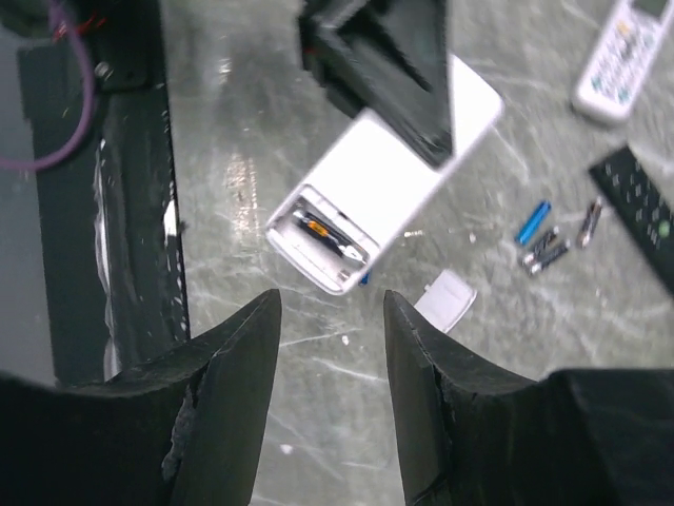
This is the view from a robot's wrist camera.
- Switching this landscape shot to portrait by rotating it 90 degrees to the left, is the blue battery at [528, 232] below or above the slim black remote at [635, 197]?
- below
- If this photo were flipped left to right, which half would the smaller white remote at [607, 90] appear in, left or right?
- left
- Suppose the smaller white remote at [607, 90] gets flicked horizontally so it crosses the whole picture before leaving. Does it go left or right?
- left
- If a text caption were centered exactly between the slim black remote at [635, 197] and the blue battery at [528, 232], on which side of the caption would the blue battery at [528, 232] be: left or right?
- left
